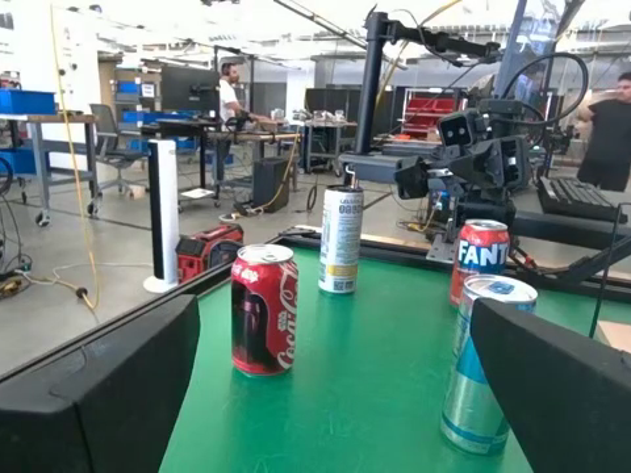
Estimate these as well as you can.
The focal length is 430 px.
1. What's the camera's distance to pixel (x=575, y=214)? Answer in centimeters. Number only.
95.1
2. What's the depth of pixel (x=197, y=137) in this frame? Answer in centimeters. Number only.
459.2
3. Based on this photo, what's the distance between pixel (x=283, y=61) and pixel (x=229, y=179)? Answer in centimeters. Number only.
165.7
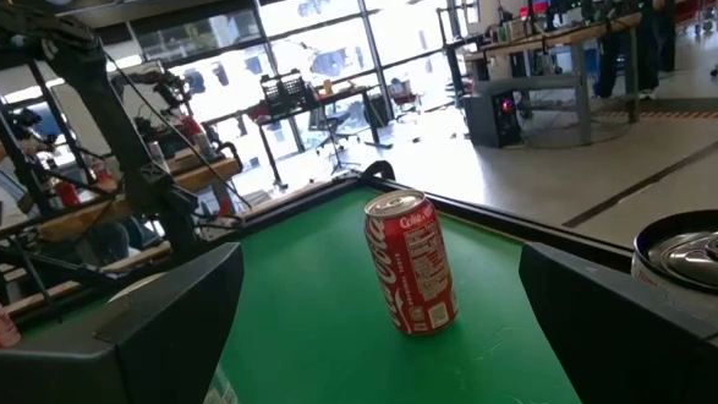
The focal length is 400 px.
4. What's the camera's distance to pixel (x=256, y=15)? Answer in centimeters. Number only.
416.7
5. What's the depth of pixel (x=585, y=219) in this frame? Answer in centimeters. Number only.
200.6
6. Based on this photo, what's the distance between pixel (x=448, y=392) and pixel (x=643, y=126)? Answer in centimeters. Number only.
341.3
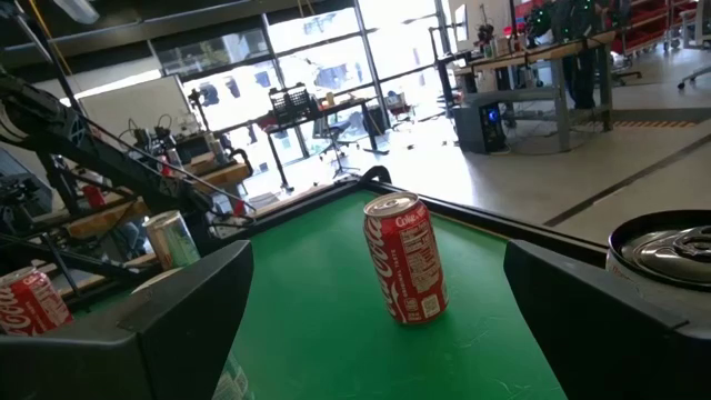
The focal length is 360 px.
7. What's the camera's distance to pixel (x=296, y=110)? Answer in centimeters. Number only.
349.4
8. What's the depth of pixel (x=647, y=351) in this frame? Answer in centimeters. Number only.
6.9
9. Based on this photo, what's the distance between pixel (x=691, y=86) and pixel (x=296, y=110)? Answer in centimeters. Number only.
373.1
